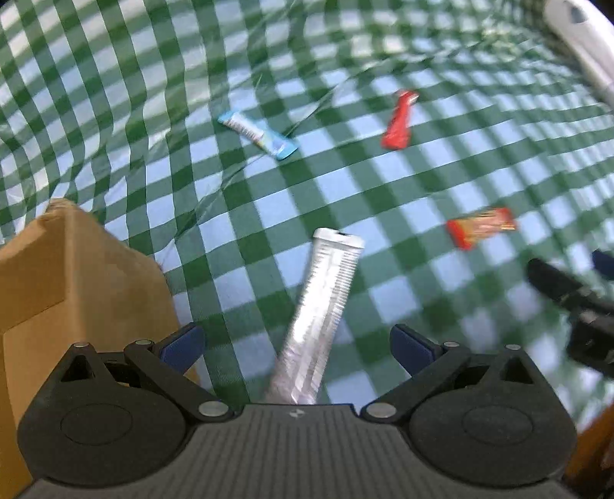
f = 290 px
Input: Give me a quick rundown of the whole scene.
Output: Several small wrapped items are spread out on a checked cloth, with an open box at the left edge and a dark object at the right. The gripper's two black fingers reach in from the bottom of the frame. The background towards the right is blurry.
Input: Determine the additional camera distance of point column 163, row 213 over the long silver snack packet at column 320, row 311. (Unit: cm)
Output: 5.0 centimeters
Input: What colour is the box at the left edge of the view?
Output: The box is brown.
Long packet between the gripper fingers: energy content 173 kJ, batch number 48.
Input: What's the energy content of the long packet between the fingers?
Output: The long packet's energy content is 173 kJ.
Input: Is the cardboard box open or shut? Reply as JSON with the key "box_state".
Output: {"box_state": "open"}
